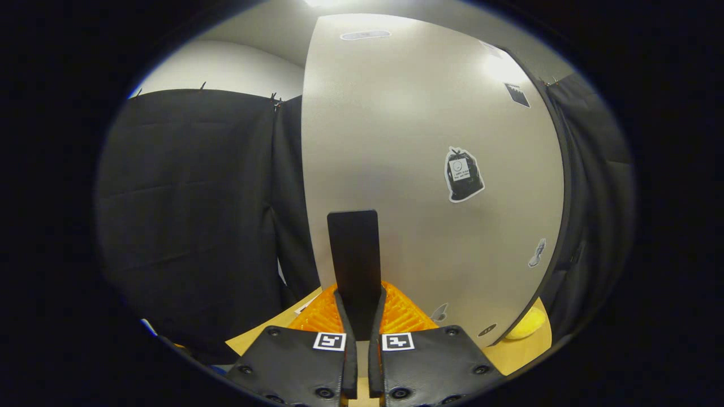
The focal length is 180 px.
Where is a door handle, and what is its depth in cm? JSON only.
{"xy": [353, 254], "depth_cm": 11.7}
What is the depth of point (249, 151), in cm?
69.0
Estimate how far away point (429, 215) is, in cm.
14.5
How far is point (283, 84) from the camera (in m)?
1.418
